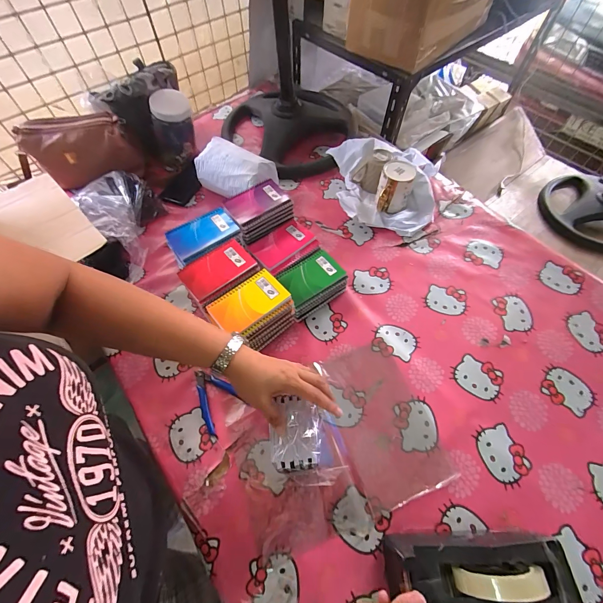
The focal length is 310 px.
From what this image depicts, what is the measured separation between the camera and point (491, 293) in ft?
2.164

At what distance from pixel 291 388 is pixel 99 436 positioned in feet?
0.701

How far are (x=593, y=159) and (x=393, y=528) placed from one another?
1676 millimetres

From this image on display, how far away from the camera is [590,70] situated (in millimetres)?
1283

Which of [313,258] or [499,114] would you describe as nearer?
[313,258]

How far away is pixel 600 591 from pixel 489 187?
4.115ft

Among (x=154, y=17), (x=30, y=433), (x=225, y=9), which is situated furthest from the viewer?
(x=225, y=9)

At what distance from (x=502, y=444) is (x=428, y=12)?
0.914 m

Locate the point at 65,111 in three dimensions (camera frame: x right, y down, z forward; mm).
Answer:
(-596, -479, 786)

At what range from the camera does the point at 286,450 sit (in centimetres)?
40.2

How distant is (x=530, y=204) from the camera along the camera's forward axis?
1.247 metres

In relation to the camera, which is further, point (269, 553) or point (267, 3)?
point (267, 3)

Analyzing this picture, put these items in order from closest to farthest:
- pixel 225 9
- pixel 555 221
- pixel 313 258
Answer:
pixel 313 258
pixel 225 9
pixel 555 221

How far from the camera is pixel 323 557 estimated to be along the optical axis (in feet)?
1.476

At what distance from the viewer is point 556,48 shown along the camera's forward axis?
133.9 centimetres

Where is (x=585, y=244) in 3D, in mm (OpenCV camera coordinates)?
(1011, -202, 1110)

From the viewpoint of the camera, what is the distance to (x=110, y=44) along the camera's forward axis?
0.765 meters

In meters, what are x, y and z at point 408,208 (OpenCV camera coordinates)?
(0.263, -0.229, 0.771)

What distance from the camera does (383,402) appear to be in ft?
1.827

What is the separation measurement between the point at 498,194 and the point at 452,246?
76.4 centimetres

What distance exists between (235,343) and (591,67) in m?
1.850

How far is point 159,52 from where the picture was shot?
83.6 centimetres

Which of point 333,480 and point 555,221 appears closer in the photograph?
point 333,480
